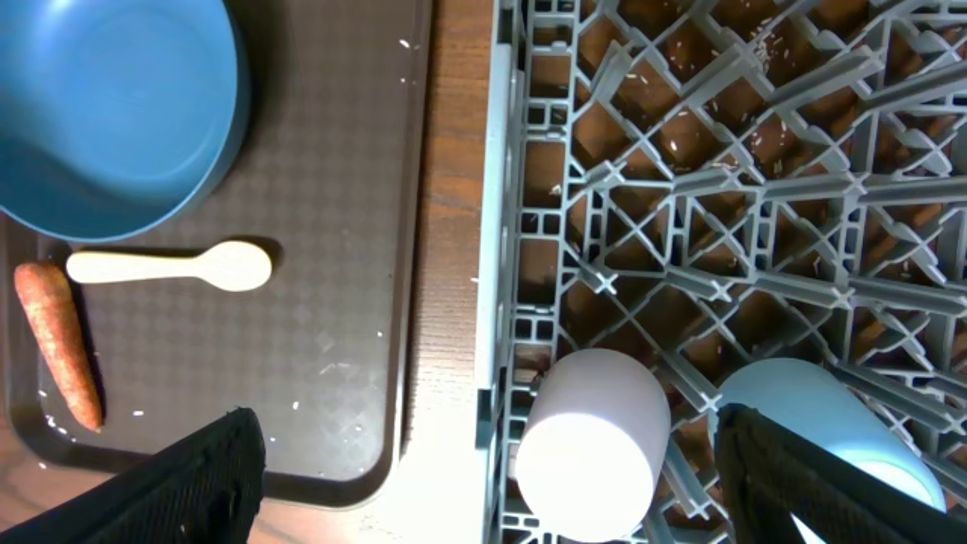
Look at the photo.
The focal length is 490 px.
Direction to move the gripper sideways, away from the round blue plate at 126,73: right.
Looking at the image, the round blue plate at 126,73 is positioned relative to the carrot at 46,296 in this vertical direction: up.
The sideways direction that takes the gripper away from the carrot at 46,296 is right.
